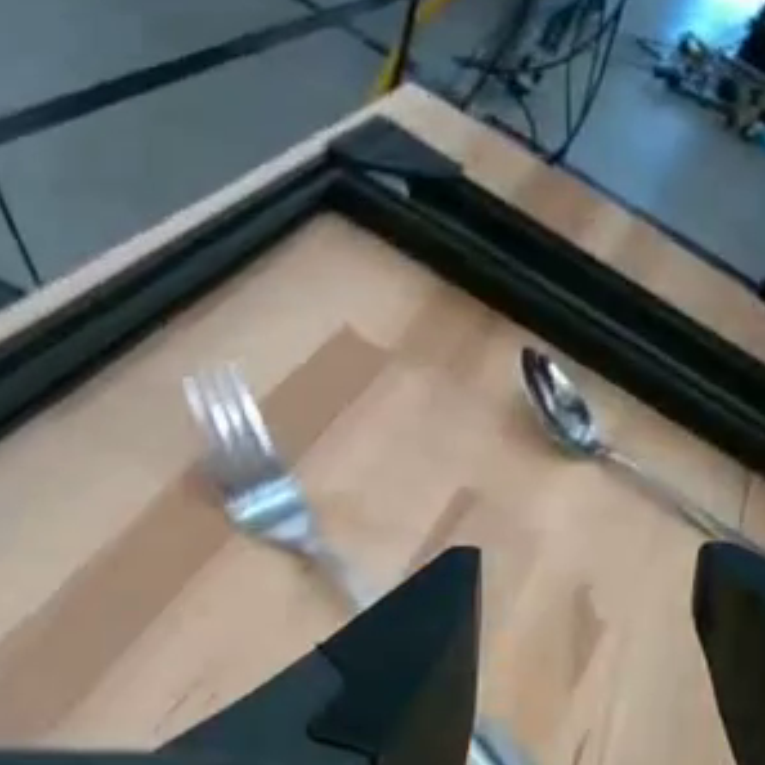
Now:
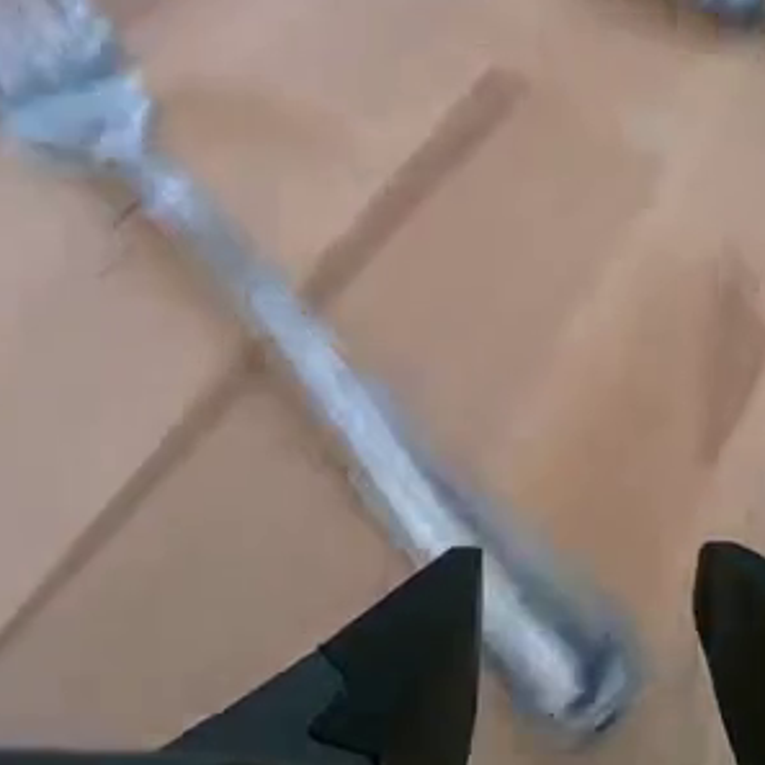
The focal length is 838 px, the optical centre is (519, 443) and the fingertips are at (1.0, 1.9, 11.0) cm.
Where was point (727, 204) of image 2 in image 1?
[578, 555]
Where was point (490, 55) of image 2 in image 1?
[461, 478]
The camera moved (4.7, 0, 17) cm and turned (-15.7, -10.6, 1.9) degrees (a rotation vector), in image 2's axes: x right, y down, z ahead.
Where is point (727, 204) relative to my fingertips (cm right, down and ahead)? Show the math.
Match in image 1: (578, 555)
Lens distortion: small
Without the rotation = (578, 555) rotated by (15.7, 10.6, -1.9) degrees = (739, 318)
Parallax in y = 318 - 204 = 114 px
Pixels from centre = 318 - 443 = -125 px
Depth = (focal length × move down - pixels from centre × move ahead) / parallax = (838 × 0 - (-125) × 17) / 114 = (0 - (-2125)) / 114 = 2125 / 114 = 18.6 cm
Right of the camera = (x - centre x) × depth / focal length = (727 - 519) × 18.6 / 838 = 4.6 cm
Down from the camera = (y - centre y) × depth / focal length = (204 - 443) × 18.6 / 838 = -5.3 cm
From the fingertips = (right, down, depth) - fingertips = (4.6, -5.3, 18.6) - (1.0, 1.9, 11.0) = (3.6, -7.2, 7.6) cm
Between the fingers? no
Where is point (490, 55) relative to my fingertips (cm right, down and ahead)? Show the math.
Match in image 1: (461, 478)
Lens distortion: small
Without the rotation = (461, 478) rotated by (15.7, 10.6, -1.9) degrees = (615, 243)
Parallax in y = 243 - 55 = 188 px
Pixels from centre = 243 - 443 = -200 px
Depth = (focal length × move down - pixels from centre × move ahead) / parallax = (838 × 0 - (-200) × 17) / 188 = (0 - (-3400)) / 188 = 3400 / 188 = 18.1 cm
Right of the camera = (x - centre x) × depth / focal length = (490 - 519) × 18.1 / 838 = -0.6 cm
Down from the camera = (y - centre y) × depth / focal length = (55 - 443) × 18.1 / 838 = -8.4 cm
From the fingertips = (right, down, depth) - fingertips = (-0.6, -8.4, 18.1) - (1.0, 1.9, 11.0) = (-1.6, -10.3, 7.1) cm
Between the fingers? no
